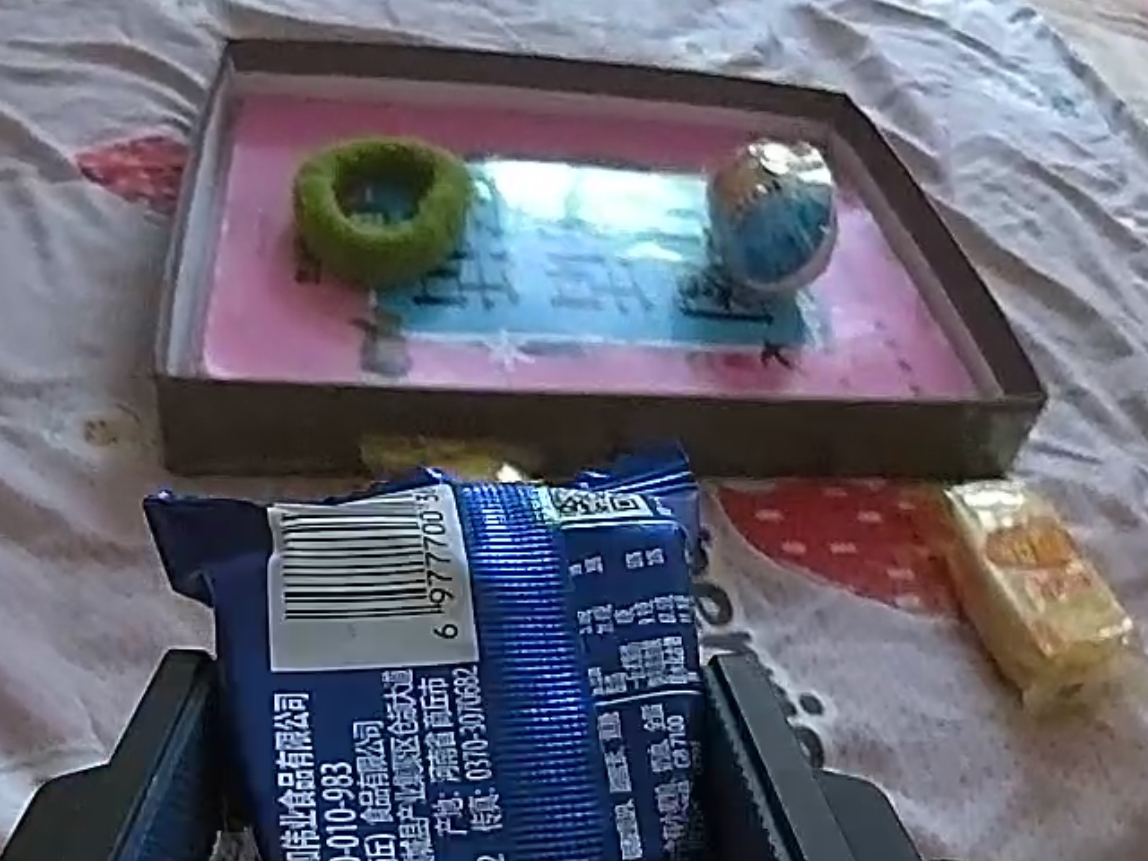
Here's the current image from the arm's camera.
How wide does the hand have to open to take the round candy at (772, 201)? Maybe 5.0 centimeters.
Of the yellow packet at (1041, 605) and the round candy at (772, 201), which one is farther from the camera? I'd go with the round candy.
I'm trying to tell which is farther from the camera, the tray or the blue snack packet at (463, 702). I'd go with the tray.
